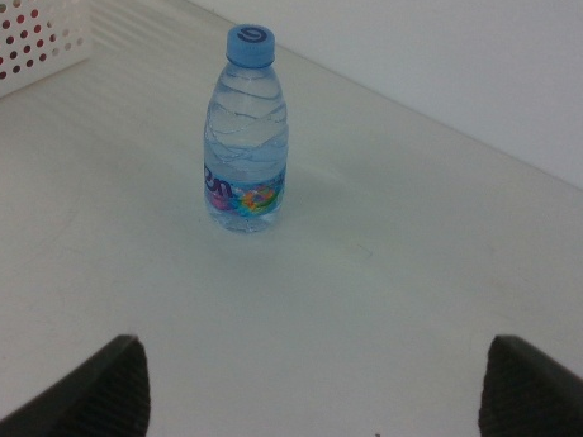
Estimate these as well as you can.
| bottle position in the image | (247, 136) |
